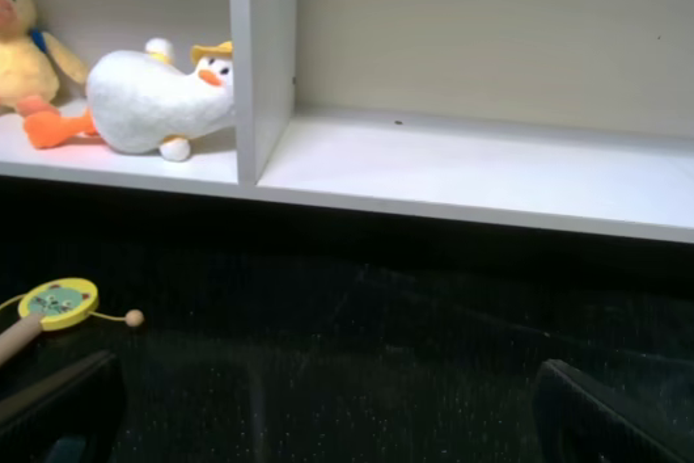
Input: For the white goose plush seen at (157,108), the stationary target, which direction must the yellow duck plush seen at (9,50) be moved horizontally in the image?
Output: Right
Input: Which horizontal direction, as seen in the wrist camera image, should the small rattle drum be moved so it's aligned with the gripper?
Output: Right
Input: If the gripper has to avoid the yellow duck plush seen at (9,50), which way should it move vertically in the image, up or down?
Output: Down
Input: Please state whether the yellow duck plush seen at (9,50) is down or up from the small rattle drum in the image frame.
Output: Up
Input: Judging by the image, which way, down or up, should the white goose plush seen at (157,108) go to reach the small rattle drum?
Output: Down
